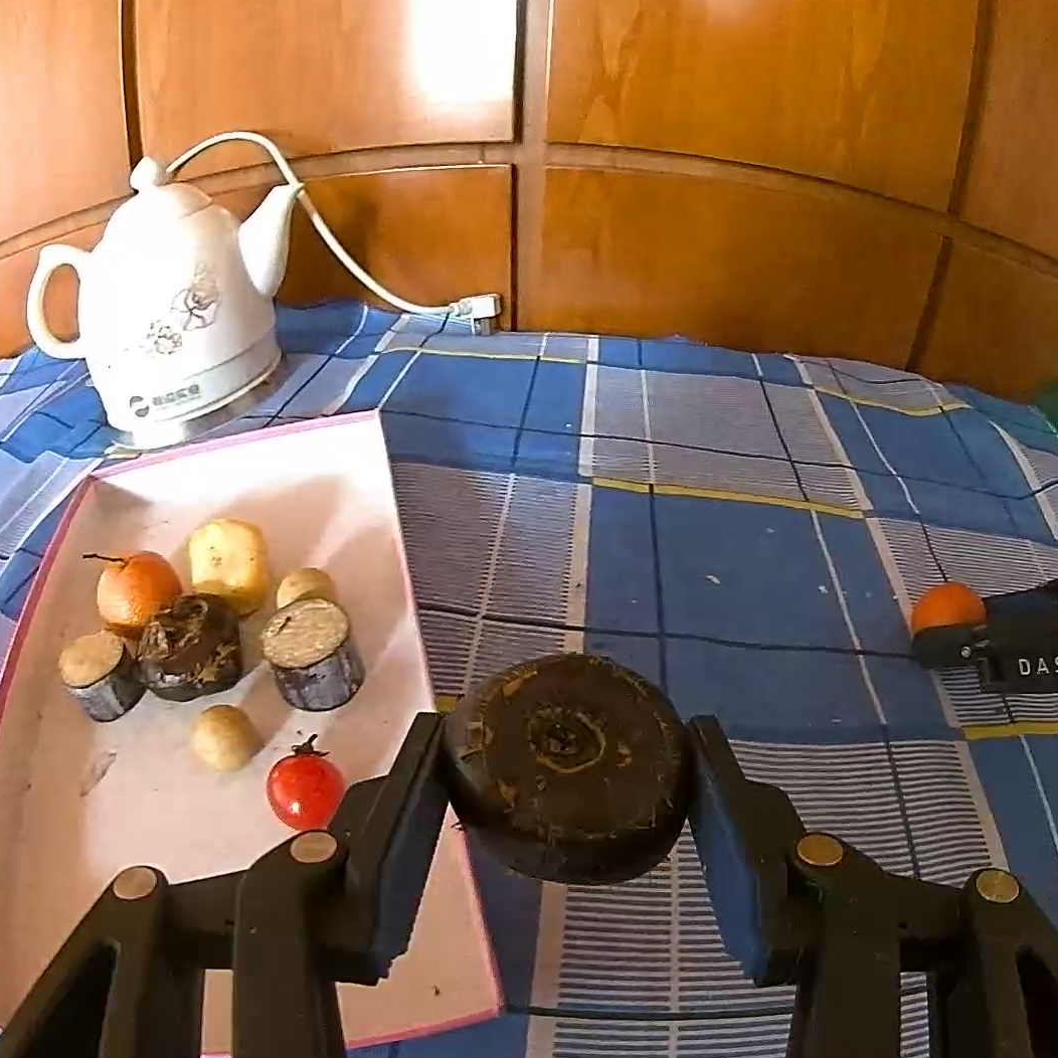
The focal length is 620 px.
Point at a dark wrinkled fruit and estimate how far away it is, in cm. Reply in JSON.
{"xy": [570, 756], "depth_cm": 10.0}
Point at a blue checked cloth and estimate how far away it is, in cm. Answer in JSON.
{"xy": [732, 525], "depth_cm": 32.6}
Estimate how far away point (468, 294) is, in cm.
51.1
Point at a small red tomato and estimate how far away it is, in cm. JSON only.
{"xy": [303, 784], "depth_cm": 17.2}
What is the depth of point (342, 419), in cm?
32.1
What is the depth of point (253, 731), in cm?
19.7
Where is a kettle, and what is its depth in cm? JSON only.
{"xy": [174, 290], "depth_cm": 31.0}
